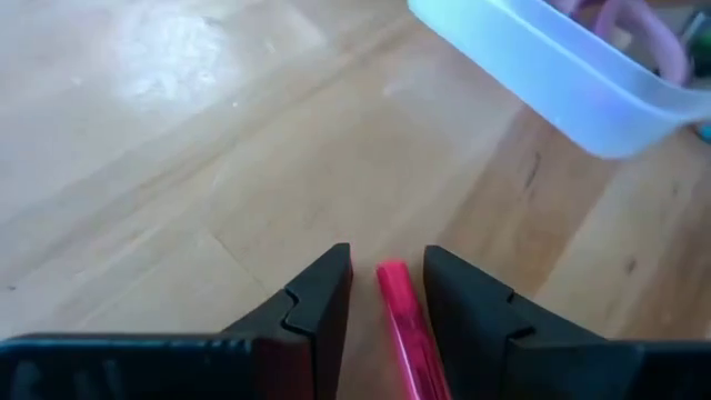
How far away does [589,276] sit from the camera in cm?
12.5

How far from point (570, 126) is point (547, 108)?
0.011m

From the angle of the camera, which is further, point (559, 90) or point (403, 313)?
point (559, 90)

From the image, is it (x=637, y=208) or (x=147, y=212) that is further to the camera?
(x=637, y=208)

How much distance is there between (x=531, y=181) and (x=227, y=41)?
0.132 metres

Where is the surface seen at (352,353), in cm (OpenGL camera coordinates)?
(-0.2, -4.4, -10.6)

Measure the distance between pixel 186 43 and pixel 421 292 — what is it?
123mm

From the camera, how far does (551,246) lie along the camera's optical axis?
0.129m

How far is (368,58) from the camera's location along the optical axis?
5.94 inches

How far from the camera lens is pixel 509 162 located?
0.463 ft

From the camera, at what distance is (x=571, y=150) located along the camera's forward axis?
0.147 m

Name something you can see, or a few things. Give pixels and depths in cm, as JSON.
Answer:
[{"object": "red pen", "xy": [402, 327], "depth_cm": 10.8}]

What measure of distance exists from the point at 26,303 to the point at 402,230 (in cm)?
10.6

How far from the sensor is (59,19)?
0.429 ft

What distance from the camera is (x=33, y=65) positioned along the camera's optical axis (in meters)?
0.121

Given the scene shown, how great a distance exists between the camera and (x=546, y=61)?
131 millimetres

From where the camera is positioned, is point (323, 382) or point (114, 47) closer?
point (323, 382)

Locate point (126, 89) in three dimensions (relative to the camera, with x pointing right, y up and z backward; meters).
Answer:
(-0.079, 0.039, -0.121)
